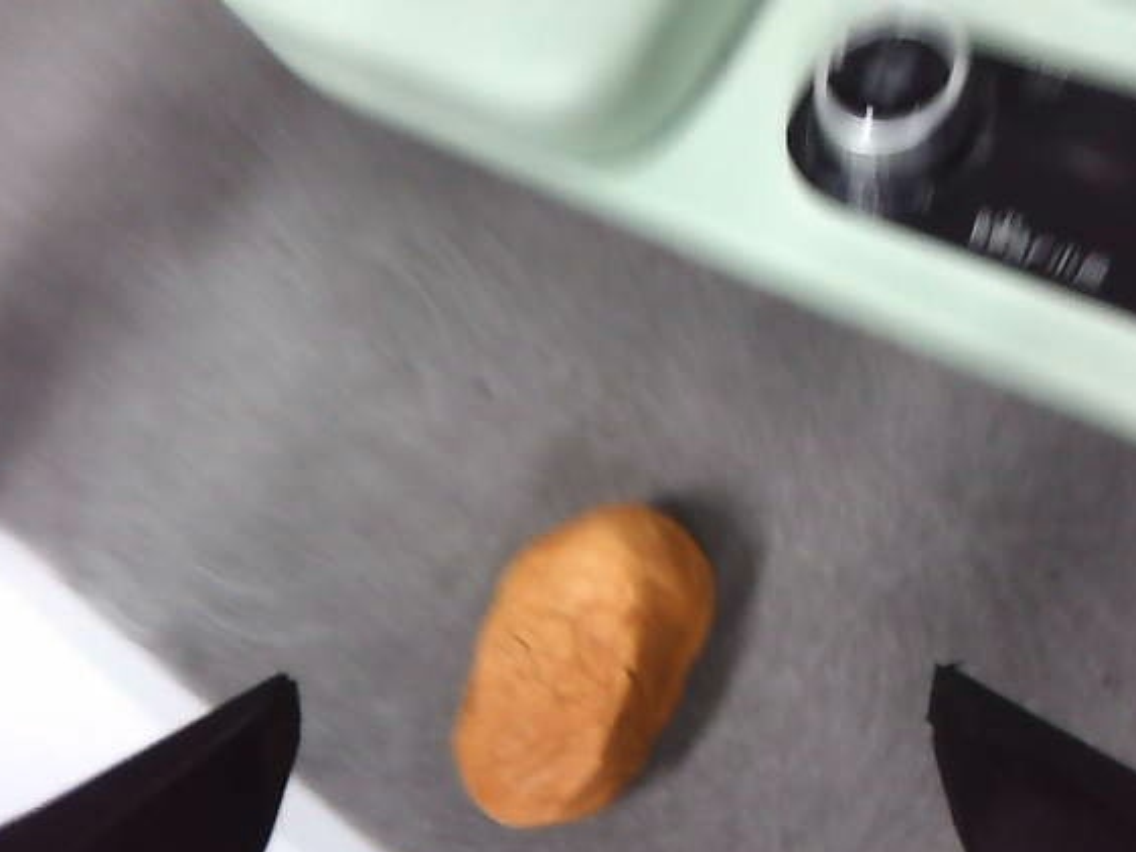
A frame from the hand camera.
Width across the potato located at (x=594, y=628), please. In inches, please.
Around 2.3 in.
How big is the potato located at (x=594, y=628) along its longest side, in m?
Around 0.089 m.
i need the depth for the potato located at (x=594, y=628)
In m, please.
Around 0.231 m.
